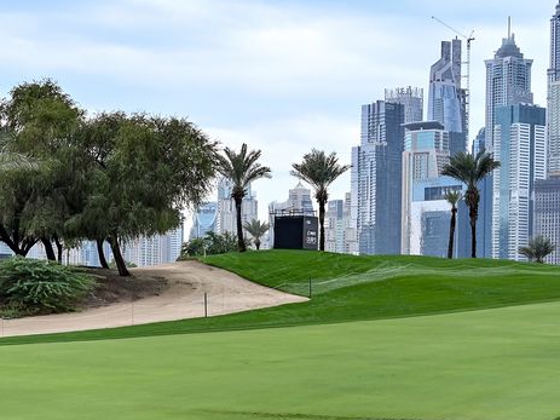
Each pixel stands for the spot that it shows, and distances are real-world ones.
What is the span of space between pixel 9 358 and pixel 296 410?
10.7m

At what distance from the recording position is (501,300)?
53201mm

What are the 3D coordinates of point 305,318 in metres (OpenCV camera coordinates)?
(1.05, 4.62, 47.98)

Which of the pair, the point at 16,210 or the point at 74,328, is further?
the point at 16,210

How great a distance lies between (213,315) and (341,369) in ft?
89.6

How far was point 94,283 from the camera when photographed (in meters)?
62.3

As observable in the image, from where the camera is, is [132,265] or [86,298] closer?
[86,298]

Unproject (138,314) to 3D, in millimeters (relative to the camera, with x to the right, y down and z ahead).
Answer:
(-6922, 5080, 54618)

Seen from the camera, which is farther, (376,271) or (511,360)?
(376,271)

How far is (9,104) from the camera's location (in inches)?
3034

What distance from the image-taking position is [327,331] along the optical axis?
36.7 m

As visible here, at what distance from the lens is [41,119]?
2699 inches

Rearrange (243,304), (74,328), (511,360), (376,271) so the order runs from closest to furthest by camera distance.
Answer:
1. (511,360)
2. (74,328)
3. (243,304)
4. (376,271)

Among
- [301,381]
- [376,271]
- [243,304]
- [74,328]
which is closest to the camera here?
[301,381]

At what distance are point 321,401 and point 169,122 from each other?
48.1 m

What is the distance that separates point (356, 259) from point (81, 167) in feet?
70.7

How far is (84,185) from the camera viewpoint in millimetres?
64132

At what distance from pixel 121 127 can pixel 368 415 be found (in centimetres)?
4913

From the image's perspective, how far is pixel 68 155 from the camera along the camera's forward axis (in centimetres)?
6508

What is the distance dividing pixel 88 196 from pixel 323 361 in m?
38.9

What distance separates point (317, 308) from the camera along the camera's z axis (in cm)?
5354

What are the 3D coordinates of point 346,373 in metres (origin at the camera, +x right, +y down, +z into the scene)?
(1.39, 3.46, 24.00)

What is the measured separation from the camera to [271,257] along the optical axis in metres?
78.1
